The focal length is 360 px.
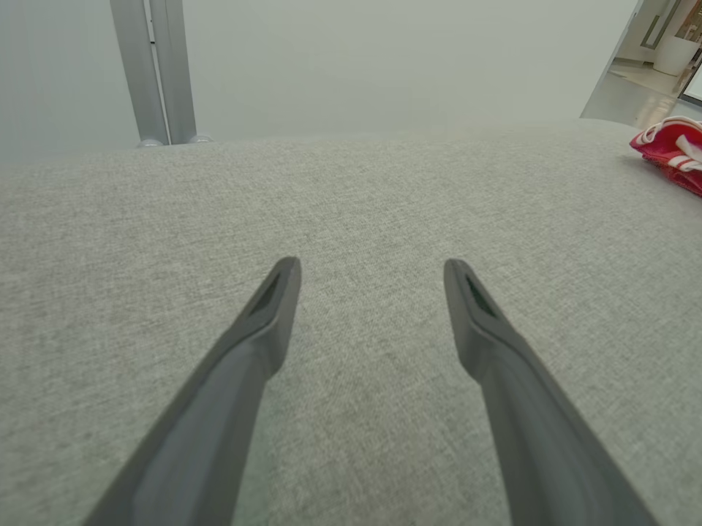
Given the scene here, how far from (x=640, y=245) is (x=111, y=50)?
0.572 metres

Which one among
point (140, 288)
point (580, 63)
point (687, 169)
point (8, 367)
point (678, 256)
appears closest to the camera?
point (8, 367)

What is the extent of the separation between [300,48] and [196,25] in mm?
145

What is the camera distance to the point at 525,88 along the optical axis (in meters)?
0.791

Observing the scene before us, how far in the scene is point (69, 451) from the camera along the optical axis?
0.306ft

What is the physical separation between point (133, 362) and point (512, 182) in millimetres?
263

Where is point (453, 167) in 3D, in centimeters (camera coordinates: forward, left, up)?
(27.4, -8.0, 7.5)

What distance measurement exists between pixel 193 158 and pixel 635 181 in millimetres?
371

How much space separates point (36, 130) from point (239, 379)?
1.796 ft

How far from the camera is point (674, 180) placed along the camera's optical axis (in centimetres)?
32.4

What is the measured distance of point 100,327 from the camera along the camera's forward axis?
0.122m

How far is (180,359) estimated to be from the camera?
0.118 metres

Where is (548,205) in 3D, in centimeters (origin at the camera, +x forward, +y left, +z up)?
(24.6, -14.0, 4.1)

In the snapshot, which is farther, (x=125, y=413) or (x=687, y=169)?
(x=687, y=169)

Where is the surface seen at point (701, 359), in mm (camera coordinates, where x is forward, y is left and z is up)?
(154, -161, -45)

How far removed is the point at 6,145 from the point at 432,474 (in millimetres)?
587

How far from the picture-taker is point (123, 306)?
13.0 centimetres

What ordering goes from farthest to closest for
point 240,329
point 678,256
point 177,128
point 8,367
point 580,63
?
point 580,63 → point 177,128 → point 678,256 → point 8,367 → point 240,329

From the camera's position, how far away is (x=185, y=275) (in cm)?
14.6

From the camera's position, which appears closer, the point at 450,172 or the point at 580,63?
the point at 450,172

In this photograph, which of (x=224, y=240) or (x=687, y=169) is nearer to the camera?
(x=224, y=240)

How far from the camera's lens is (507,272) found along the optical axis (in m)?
0.179

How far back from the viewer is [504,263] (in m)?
0.184
